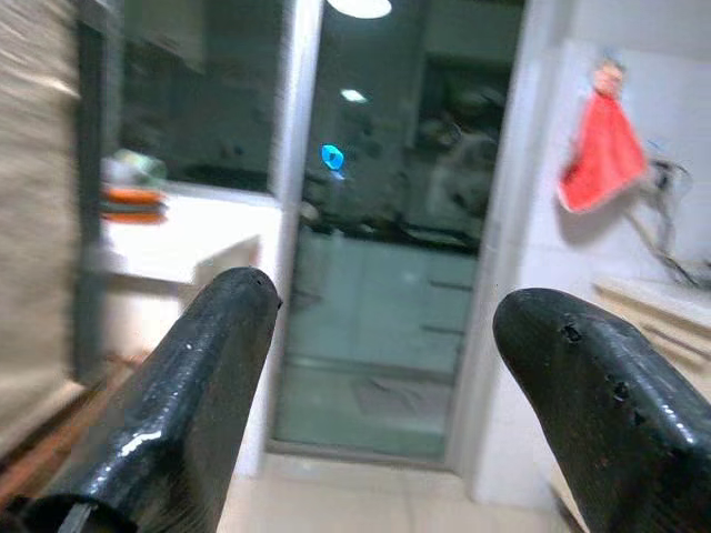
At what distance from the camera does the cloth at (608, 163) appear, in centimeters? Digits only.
93
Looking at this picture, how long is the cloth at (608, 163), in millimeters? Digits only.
206
